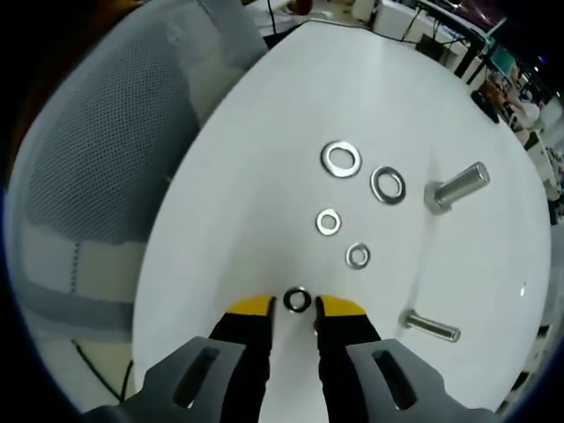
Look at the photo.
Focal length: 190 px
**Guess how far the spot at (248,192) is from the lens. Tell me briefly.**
Seen from the camera, the spot at (248,192) lies at a depth of 14.1 centimeters.

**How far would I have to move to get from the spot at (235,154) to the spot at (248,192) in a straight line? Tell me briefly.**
Measured point to point, the spot at (235,154) and the spot at (248,192) are 3.8 centimeters apart.

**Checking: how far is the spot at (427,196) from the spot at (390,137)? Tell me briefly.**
The Euclidean distance from the spot at (427,196) to the spot at (390,137) measures 6.7 centimeters.

